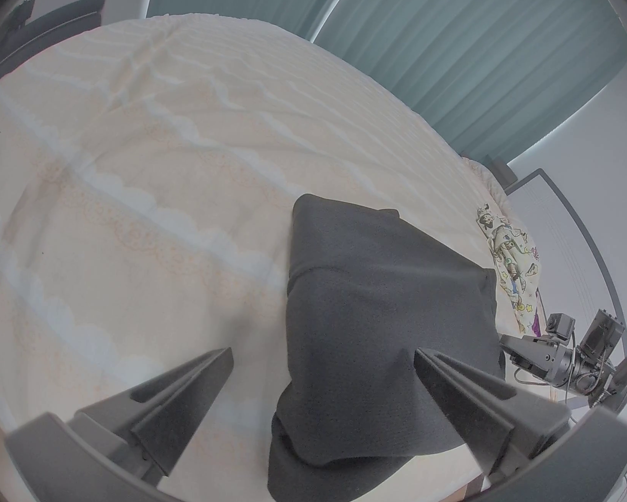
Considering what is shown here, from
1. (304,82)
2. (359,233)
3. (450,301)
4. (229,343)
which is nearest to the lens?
(229,343)

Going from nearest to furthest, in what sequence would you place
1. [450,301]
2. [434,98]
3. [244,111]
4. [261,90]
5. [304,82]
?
[450,301]
[244,111]
[261,90]
[304,82]
[434,98]

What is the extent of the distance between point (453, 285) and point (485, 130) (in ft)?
5.93

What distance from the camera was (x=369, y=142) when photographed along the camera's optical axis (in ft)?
0.94

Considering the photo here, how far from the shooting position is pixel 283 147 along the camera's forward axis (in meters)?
0.17

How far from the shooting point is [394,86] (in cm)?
106.2

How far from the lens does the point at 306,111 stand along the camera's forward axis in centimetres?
23.6

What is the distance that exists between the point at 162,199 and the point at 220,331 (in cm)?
8.3

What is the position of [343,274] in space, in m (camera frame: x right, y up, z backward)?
(0.014, -0.011, -0.093)

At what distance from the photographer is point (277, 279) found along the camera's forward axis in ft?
0.37

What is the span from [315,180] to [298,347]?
0.14 meters

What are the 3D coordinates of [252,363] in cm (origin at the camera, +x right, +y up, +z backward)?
(-3.0, -5.4, -8.5)

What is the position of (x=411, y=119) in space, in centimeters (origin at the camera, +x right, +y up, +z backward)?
(40.9, 56.1, -68.8)

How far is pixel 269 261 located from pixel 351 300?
0.06m

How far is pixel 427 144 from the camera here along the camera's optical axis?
0.56m

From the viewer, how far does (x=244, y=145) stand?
0.15m

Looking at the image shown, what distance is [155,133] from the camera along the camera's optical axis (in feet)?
0.37

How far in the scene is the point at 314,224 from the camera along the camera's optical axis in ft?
0.37

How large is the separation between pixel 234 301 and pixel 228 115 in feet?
0.56

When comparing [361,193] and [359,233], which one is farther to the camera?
[361,193]

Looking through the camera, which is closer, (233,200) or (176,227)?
(176,227)

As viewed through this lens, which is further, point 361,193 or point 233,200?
point 361,193

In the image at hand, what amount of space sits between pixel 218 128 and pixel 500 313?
1.684ft
